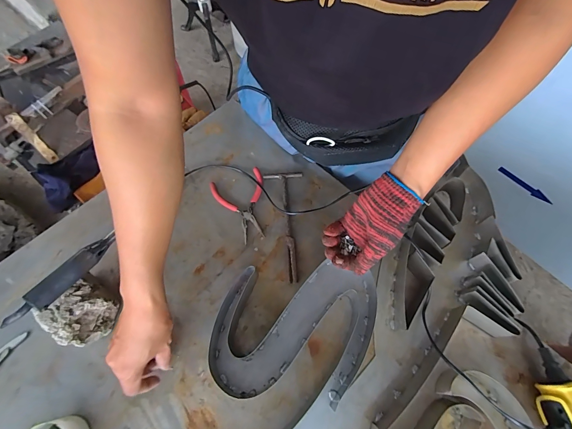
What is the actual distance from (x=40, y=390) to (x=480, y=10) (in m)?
0.706

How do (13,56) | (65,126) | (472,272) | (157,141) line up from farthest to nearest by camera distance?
(13,56) → (65,126) → (472,272) → (157,141)

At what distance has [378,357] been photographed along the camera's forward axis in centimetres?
46.8

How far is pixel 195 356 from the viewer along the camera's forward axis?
0.470m

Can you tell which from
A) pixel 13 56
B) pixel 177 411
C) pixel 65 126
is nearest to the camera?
pixel 177 411

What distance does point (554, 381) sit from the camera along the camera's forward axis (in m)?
0.436

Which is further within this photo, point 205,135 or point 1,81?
point 1,81

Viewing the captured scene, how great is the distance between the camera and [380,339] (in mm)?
480

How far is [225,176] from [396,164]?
344 mm

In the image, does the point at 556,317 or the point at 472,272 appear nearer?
the point at 472,272

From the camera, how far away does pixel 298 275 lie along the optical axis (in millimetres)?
516

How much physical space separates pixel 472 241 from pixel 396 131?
0.875 feet

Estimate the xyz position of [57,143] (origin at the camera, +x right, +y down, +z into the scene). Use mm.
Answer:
(-632, -196, 824)

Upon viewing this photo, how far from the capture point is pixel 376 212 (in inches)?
15.71

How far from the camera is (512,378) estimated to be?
1.516ft

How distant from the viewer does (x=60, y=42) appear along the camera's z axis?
3.290ft

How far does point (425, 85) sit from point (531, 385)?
0.489 m

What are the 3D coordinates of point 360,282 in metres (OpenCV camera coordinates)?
(0.132, 0.121, 0.517)

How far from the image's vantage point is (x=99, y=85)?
285 millimetres

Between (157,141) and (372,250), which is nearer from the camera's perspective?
(157,141)

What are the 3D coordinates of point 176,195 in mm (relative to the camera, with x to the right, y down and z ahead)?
(-141, -24, 381)

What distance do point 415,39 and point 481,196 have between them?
0.438 metres

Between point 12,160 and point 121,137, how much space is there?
74.8cm
